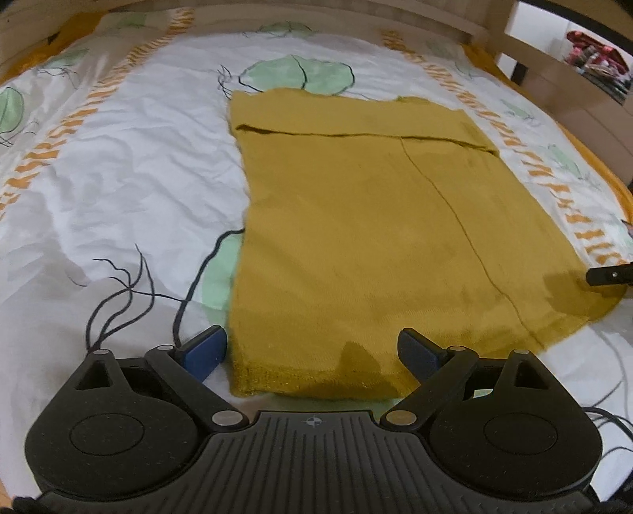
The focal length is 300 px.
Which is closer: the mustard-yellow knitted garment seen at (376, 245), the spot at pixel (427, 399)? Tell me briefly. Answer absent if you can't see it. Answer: The spot at pixel (427, 399), I think.
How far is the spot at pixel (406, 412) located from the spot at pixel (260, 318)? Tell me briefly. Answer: About 12.1 centimetres.
